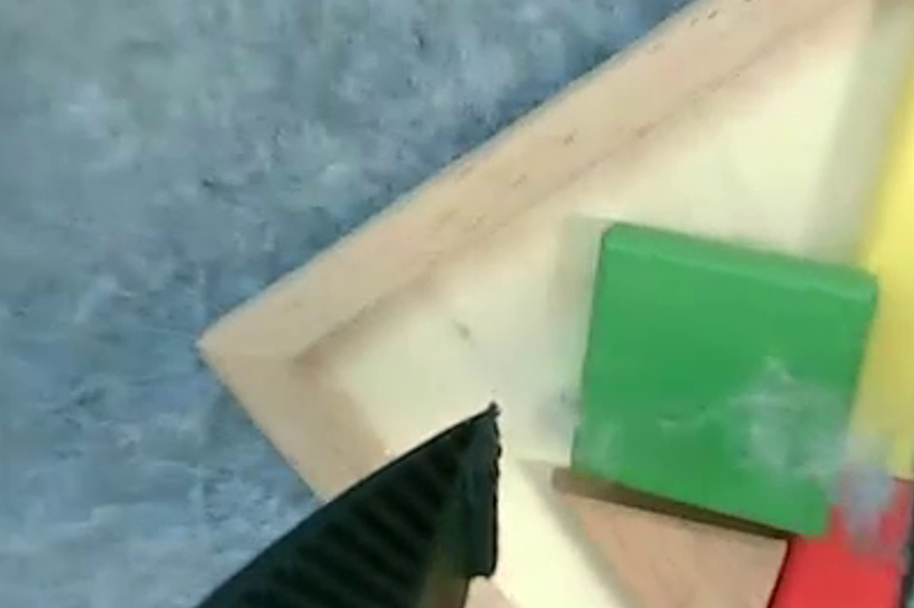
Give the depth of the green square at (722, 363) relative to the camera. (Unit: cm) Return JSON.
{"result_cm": 13.4}
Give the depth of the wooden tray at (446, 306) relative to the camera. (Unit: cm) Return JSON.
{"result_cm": 14.7}
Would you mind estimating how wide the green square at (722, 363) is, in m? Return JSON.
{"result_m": 0.034}
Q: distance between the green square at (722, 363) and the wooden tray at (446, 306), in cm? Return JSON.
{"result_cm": 4.0}
